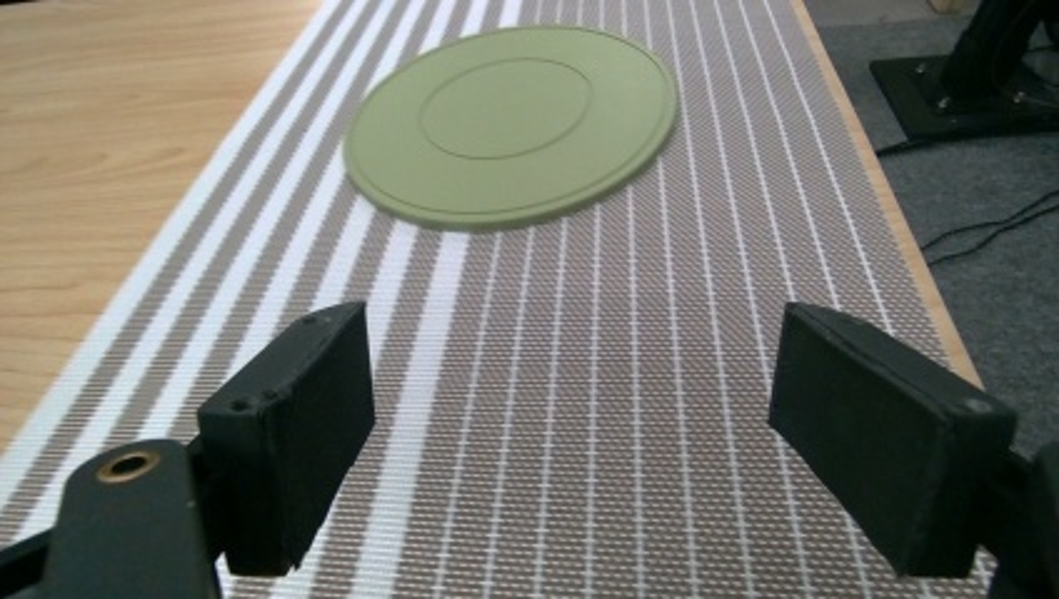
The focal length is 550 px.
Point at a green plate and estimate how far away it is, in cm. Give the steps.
Pixel: (510, 121)
Edge pixels: (350, 128), (670, 128)
Apparent size = 670 − 350 = 320 px
Physical size ≈ 15.4 cm
Depth = focal length × physical size ÷ apparent size = 550 × 15.4 ÷ 320 = 26.5 cm
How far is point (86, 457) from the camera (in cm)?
17.9
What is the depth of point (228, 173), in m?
0.271
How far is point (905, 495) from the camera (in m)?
0.066
